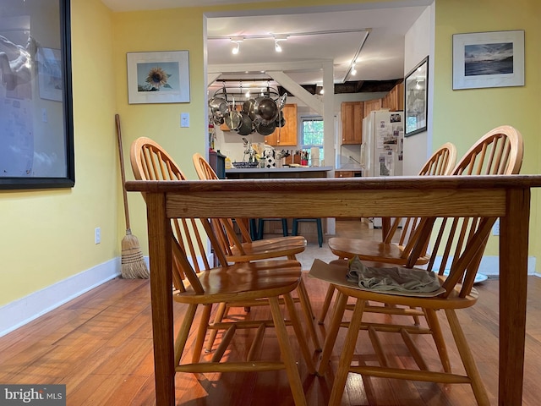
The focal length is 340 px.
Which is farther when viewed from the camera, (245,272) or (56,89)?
(56,89)

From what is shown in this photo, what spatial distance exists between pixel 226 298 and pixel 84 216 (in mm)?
1810

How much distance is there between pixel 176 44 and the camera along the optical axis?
274 centimetres

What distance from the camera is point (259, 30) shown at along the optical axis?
11.1 feet

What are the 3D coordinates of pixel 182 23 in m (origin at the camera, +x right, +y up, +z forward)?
(-0.72, 1.46, 2.73)

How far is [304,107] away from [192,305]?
605cm

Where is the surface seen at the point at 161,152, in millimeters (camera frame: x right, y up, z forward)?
(-426, 197, 1314)

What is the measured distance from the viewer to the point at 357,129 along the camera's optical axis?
619 centimetres

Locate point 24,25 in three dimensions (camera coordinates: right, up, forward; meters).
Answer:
(-1.32, 0.95, 1.79)

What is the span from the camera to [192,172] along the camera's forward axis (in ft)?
9.21

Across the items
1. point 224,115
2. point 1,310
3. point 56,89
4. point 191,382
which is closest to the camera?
point 191,382

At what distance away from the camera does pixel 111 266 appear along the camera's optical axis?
2.66 m

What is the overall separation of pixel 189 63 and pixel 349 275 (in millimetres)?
2325

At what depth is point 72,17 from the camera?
2250mm

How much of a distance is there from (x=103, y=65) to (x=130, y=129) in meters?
0.52

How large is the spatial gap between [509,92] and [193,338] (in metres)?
2.79

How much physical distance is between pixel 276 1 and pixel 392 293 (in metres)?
2.56

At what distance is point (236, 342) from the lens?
1574 mm

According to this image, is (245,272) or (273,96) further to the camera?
(273,96)

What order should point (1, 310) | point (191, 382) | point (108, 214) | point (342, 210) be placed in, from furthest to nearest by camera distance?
point (108, 214), point (1, 310), point (191, 382), point (342, 210)

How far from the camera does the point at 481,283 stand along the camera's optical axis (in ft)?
7.91

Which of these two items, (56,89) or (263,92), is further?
(263,92)

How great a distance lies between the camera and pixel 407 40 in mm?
3428
